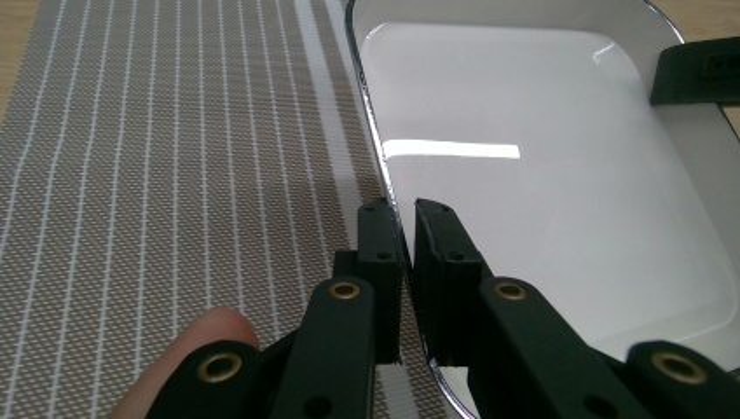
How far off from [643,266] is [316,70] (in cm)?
19.8

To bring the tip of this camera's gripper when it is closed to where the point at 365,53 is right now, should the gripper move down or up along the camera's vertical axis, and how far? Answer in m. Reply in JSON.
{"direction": "up", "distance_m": 0.072}

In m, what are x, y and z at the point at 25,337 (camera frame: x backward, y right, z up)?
(-0.138, -0.126, -0.047)

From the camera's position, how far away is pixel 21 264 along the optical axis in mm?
150

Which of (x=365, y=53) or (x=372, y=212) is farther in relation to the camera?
(x=365, y=53)

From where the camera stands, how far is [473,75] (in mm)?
165

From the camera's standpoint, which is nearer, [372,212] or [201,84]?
[372,212]

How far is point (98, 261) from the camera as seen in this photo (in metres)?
0.156

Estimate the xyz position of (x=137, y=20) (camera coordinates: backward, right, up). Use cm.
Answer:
(-22.9, -14.2, 11.6)

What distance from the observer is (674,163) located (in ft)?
0.547

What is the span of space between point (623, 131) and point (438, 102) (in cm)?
8.7

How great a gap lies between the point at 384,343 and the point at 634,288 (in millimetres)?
103

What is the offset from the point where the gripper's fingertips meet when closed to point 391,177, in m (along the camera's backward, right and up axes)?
(-0.013, -0.002, 0.018)

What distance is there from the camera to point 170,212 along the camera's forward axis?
17.2 centimetres

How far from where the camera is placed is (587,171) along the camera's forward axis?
15.5 centimetres

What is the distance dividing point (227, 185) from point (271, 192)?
0.069ft

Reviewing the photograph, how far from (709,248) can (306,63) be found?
22.4 centimetres

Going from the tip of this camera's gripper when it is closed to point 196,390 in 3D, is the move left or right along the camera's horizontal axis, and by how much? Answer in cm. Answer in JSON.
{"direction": "left", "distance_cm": 3.4}

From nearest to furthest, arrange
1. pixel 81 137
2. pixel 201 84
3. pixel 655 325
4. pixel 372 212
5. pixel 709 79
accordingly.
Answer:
pixel 372 212, pixel 655 325, pixel 709 79, pixel 81 137, pixel 201 84

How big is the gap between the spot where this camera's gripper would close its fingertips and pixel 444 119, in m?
0.060

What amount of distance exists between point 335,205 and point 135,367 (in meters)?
0.106

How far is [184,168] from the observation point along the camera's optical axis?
185 mm

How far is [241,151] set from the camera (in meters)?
0.196

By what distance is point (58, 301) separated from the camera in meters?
0.146

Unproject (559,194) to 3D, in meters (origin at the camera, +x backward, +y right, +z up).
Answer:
(-0.145, 0.073, 0.006)

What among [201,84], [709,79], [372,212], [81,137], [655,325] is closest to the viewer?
[372,212]

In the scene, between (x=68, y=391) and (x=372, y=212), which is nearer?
(x=372, y=212)
